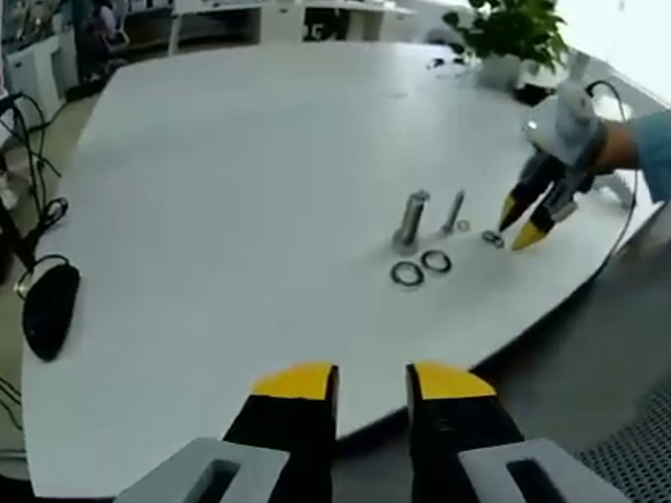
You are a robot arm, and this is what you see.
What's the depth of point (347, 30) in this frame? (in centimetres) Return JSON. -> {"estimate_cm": 311.5}
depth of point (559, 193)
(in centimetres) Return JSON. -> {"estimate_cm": 30.8}
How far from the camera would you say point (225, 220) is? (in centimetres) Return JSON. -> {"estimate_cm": 38.4}
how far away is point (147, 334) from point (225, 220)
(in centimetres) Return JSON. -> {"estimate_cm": 16.6}
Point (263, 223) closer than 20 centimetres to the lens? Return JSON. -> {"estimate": false}
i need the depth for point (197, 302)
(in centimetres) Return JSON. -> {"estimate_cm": 30.3}
